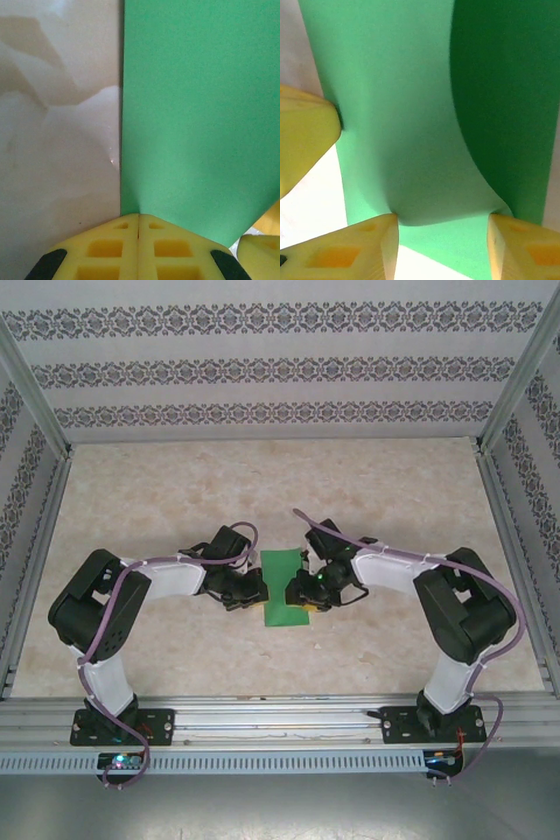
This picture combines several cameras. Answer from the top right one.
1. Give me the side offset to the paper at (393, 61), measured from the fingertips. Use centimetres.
1.7 to the left
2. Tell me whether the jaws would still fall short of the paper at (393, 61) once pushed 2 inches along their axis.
Nope
